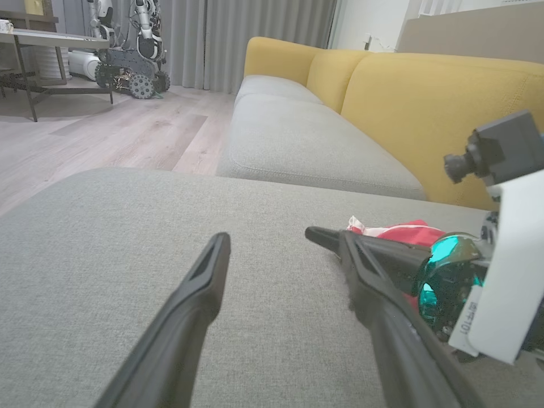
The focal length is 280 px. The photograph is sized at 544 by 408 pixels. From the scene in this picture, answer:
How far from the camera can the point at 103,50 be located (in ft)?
8.377

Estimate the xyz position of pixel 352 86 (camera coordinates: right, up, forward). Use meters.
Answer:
(0.443, 0.644, 1.524)

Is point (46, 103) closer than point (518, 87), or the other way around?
point (518, 87)

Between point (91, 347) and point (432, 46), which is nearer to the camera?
point (91, 347)

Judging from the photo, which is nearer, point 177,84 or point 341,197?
point 341,197

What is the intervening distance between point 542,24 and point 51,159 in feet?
6.383

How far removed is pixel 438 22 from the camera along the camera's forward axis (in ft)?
4.413

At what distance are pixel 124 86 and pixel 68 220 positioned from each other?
2697 millimetres

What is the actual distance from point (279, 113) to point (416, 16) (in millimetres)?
1202

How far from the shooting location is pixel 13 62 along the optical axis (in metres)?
2.092

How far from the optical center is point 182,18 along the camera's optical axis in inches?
125.20

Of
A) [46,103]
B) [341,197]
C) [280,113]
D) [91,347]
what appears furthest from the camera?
[46,103]

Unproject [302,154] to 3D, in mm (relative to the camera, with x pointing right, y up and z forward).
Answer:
(80, 130, 734)

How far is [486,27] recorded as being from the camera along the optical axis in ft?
3.416

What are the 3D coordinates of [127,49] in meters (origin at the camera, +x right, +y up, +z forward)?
(-1.356, 1.454, 2.659)

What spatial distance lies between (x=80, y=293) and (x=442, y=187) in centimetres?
82.1

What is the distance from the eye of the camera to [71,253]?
0.929ft

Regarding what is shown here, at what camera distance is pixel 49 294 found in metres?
0.236

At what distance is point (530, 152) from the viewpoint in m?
0.129

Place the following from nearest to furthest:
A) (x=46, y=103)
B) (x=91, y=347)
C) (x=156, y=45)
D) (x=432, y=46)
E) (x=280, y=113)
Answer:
(x=91, y=347), (x=280, y=113), (x=432, y=46), (x=46, y=103), (x=156, y=45)

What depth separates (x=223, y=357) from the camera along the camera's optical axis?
0.209 m

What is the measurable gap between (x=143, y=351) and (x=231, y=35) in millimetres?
3821

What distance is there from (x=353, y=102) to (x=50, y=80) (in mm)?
2784
